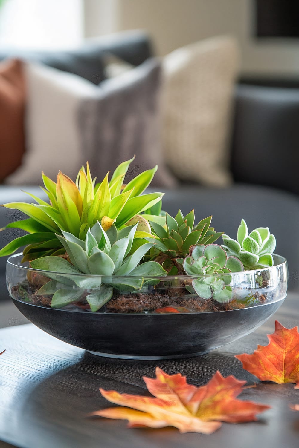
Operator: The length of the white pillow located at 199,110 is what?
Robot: 0.41 m
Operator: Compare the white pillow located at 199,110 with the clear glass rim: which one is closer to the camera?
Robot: the clear glass rim
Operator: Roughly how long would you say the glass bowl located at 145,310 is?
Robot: 0.34 m
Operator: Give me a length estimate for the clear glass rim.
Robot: 0.39 m
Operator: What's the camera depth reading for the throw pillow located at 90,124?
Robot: 2.25 m
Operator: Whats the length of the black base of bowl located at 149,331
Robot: 0.33 m
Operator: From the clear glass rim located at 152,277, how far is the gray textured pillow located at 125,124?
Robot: 1.22 m
